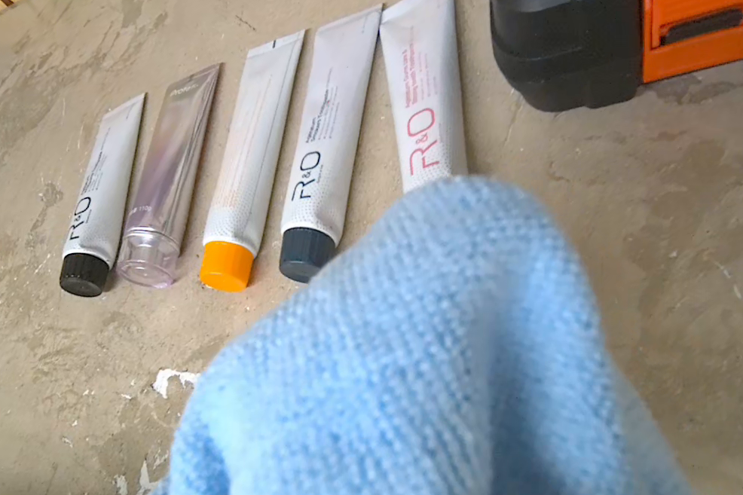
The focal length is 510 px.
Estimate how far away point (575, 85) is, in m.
0.21
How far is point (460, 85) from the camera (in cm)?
27.0
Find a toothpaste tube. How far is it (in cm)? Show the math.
Location: (417, 29)
Opposite edges: (388, 85), (459, 79)
Apparent size = √((459 - 388)² + (85 - 79)²) = 71 px
Physical size ≈ 3.9 cm
Distance from the camera = focal length × physical size / apparent size = 510 × 3.9 / 71 = 28.0 cm
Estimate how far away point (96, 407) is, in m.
0.34
